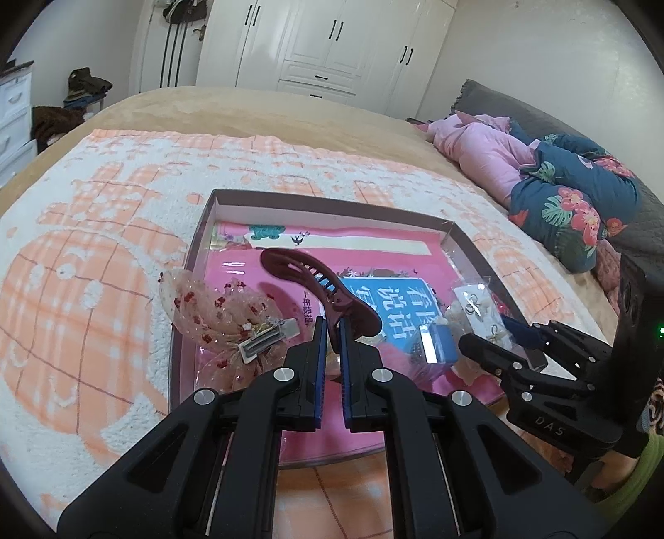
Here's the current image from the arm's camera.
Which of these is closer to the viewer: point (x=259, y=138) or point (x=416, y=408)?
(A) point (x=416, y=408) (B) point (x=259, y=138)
A

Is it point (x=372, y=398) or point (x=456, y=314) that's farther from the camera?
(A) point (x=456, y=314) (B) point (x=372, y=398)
A

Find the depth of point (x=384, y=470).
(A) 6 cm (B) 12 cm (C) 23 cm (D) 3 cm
B

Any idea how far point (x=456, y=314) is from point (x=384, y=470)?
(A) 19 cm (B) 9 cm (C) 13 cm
C

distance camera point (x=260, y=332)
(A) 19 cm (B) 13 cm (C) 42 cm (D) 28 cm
B

